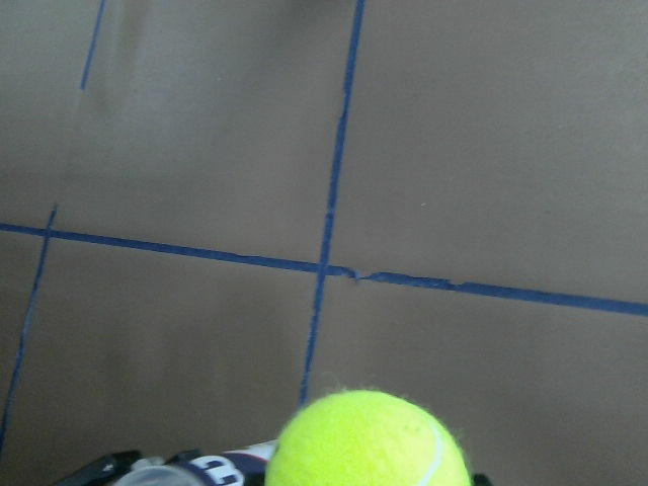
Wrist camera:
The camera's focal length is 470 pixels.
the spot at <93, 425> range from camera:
0.54 m.
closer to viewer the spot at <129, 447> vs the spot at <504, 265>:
The spot at <504, 265>.
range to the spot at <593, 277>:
0.39 m.
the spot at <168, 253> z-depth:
0.55 m.
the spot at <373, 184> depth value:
0.47 m.
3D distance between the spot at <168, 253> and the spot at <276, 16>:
0.31 m.
